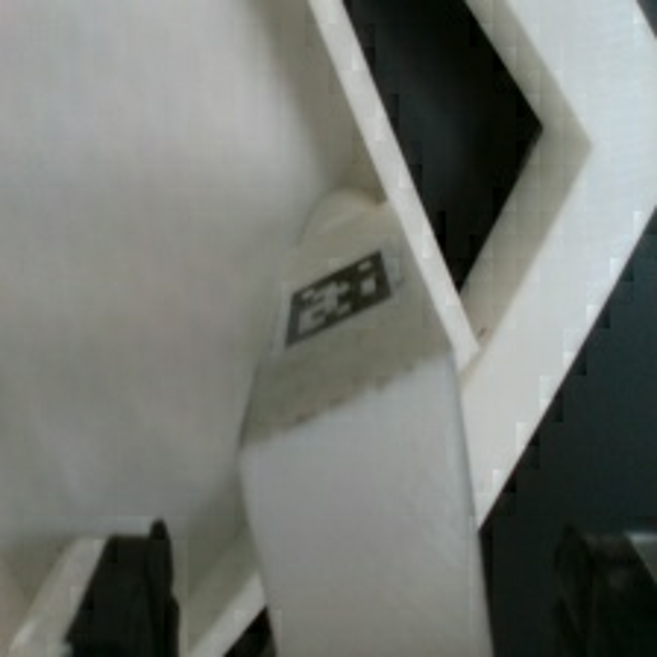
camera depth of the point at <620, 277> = 6.0 inches
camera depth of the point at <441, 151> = 5.6 inches
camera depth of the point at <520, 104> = 5.5 inches
